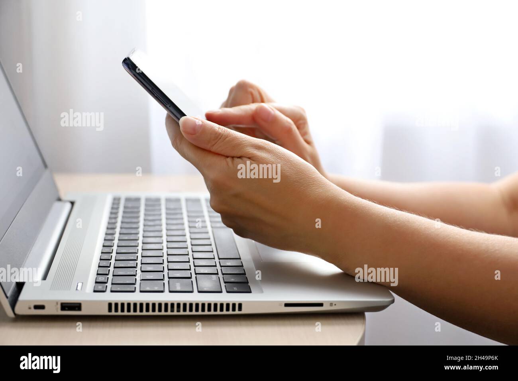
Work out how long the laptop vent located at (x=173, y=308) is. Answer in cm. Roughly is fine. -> 9 cm
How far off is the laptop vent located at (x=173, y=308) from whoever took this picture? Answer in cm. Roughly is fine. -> 49 cm
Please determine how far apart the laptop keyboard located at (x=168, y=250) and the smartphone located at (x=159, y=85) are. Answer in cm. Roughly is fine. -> 13 cm
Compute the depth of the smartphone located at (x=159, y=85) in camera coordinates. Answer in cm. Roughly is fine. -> 57 cm
